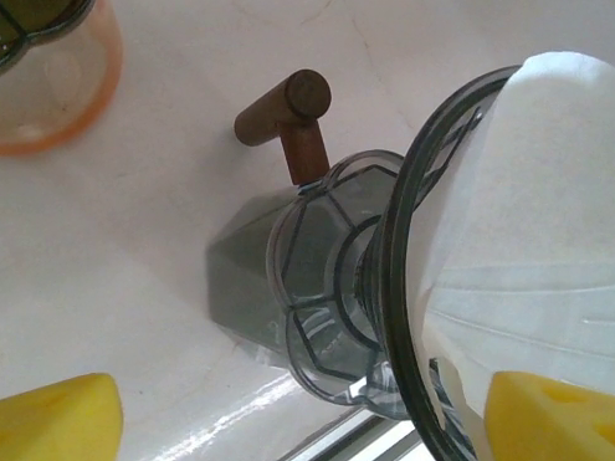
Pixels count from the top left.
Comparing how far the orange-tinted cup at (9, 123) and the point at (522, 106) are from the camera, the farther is the orange-tinted cup at (9, 123).
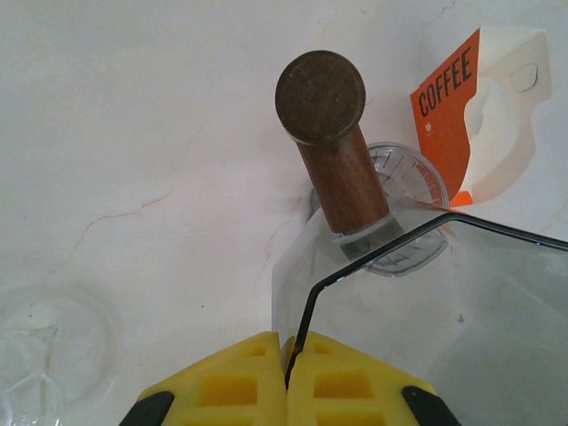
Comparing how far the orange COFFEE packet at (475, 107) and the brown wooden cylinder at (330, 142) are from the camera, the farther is the orange COFFEE packet.
